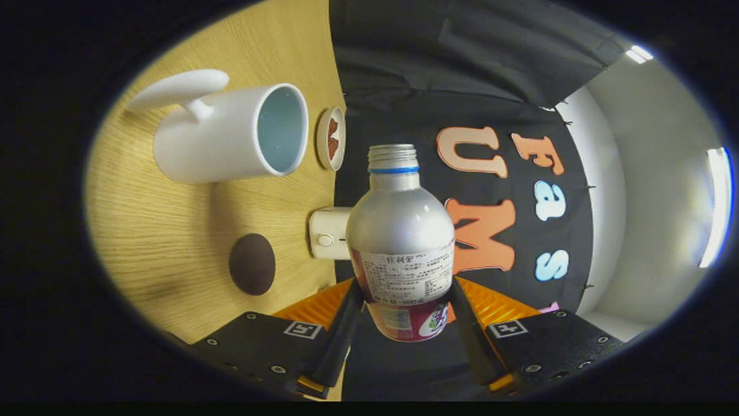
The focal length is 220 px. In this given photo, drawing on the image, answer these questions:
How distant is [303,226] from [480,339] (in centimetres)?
46.9

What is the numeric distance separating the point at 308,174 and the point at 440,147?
0.613 metres

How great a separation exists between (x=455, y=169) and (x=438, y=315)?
83.9 centimetres

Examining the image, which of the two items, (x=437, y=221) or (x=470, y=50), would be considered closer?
(x=437, y=221)

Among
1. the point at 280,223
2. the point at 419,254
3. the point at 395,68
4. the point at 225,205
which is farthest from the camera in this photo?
the point at 395,68

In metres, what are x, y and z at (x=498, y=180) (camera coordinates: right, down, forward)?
(0.546, -0.134, 0.823)

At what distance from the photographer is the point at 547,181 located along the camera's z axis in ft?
2.569

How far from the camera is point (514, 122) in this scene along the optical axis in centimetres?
83.1

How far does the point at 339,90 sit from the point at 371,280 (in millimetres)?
694

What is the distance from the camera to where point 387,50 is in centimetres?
56.2

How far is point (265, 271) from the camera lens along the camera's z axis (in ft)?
1.027

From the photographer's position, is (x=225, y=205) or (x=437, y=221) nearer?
(x=437, y=221)

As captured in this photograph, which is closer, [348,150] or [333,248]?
[333,248]

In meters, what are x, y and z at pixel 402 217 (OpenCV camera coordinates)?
(0.016, 0.005, 0.105)

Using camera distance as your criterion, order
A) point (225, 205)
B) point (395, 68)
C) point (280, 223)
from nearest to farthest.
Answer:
point (225, 205) < point (280, 223) < point (395, 68)

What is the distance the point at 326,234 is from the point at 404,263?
0.406m

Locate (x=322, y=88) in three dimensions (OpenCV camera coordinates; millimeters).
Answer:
(-131, -341, 476)

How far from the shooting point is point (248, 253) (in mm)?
273

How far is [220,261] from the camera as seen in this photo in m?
0.212

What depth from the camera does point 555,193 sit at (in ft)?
2.519

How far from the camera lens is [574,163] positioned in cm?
76.5

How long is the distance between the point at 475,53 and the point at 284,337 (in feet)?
2.951

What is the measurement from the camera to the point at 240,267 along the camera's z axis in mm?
251
